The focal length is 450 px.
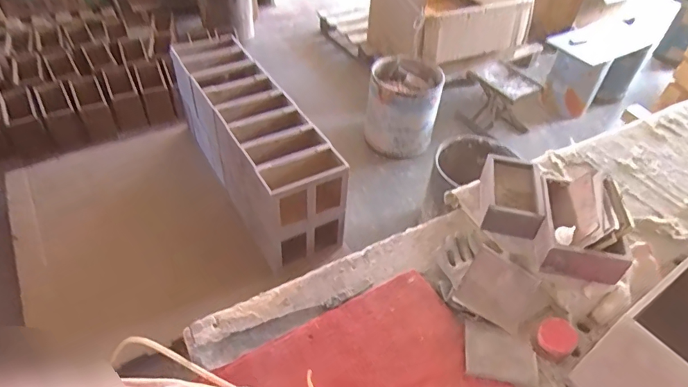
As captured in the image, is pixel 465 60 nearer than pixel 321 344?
No

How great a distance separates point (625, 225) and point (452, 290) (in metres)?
0.313

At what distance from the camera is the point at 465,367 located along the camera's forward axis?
72.8cm

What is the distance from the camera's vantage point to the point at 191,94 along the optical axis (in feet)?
5.905

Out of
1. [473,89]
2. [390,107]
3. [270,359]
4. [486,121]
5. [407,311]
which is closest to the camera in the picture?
[270,359]

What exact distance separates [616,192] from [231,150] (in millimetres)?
1269

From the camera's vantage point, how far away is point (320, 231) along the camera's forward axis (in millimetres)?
1582

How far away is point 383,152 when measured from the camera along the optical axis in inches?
91.92

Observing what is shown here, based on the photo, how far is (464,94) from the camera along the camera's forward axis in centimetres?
274.2

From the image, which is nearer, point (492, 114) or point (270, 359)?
point (270, 359)

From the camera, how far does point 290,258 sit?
1624 millimetres

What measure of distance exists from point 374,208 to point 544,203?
1198 mm

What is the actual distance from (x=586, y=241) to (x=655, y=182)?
0.395m

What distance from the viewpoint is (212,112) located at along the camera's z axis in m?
1.664

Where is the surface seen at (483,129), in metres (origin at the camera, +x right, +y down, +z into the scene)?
(0.766, -0.352, 2.492)

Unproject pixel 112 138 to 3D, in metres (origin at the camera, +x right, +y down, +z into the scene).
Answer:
(-1.226, -0.291, 2.402)

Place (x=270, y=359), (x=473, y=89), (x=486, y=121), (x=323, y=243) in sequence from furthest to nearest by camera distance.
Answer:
(x=473, y=89) > (x=486, y=121) > (x=323, y=243) > (x=270, y=359)

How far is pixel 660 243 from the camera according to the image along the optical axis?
35.18 inches

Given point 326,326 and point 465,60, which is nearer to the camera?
point 326,326

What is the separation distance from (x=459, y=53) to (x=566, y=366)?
2.170m

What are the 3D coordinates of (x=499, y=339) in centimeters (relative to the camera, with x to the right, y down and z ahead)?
(25.8, 24.2, 75.3)

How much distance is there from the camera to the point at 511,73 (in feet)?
8.059

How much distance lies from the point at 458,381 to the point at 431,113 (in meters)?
1.621
